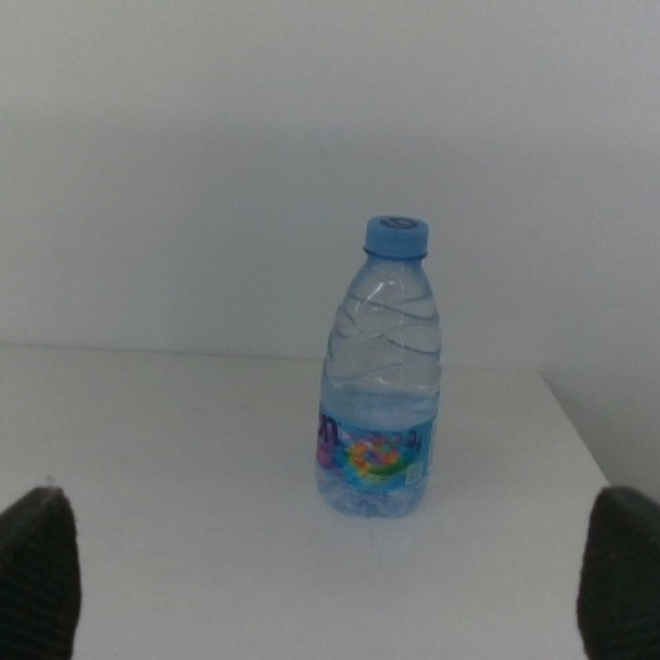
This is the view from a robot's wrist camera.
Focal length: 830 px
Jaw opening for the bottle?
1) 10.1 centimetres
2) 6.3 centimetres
2) 6.3 centimetres
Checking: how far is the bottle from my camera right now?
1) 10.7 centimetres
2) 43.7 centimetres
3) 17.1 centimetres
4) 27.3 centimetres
2) 43.7 centimetres
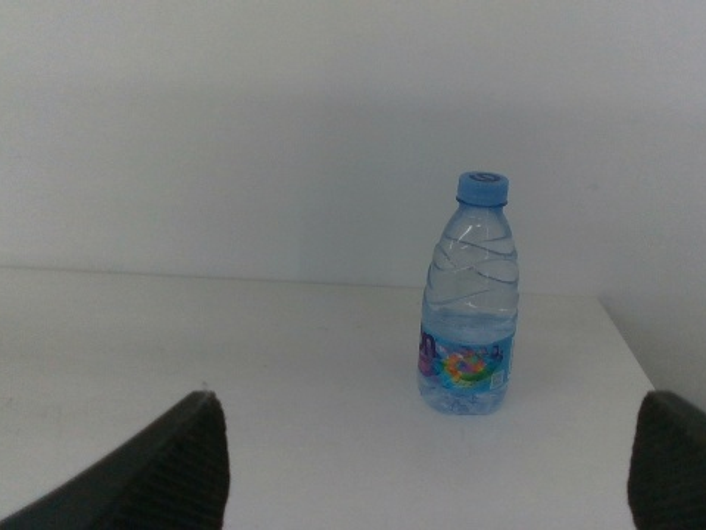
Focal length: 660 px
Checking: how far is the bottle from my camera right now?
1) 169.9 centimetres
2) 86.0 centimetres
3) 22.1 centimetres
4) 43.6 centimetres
4) 43.6 centimetres
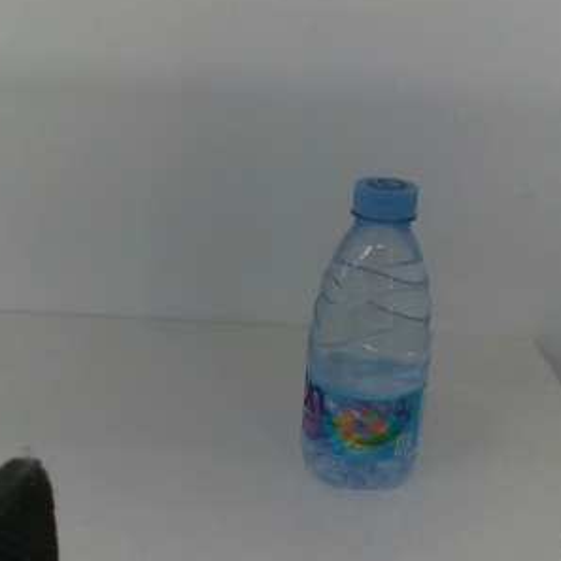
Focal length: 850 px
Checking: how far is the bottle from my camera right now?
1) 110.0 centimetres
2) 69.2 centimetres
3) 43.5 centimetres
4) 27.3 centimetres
3) 43.5 centimetres
